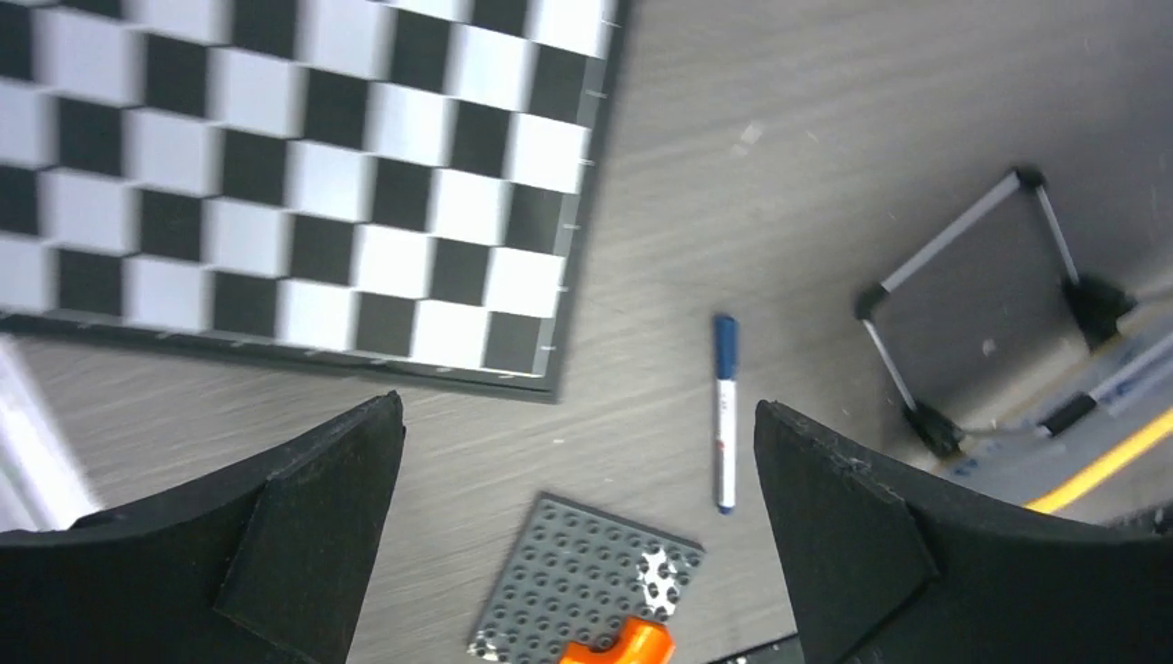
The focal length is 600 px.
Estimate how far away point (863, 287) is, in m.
0.40
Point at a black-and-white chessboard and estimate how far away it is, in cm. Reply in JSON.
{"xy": [299, 169], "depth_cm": 30.2}
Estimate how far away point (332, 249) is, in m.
0.32
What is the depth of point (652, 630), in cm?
41.6
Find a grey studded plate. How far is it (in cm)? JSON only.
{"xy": [601, 570], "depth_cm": 41.0}
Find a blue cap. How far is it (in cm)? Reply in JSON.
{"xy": [722, 321], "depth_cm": 38.3}
